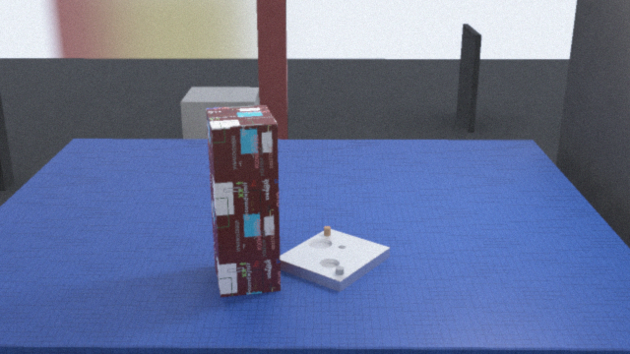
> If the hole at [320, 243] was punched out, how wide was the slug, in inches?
1.4
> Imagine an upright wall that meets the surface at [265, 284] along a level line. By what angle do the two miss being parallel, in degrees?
0
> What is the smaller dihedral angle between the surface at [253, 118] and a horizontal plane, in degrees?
0
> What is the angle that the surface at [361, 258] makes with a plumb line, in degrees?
90
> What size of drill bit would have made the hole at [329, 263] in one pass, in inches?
1.1
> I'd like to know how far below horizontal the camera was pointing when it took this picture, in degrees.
21
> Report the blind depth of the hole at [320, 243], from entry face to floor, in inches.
0.2
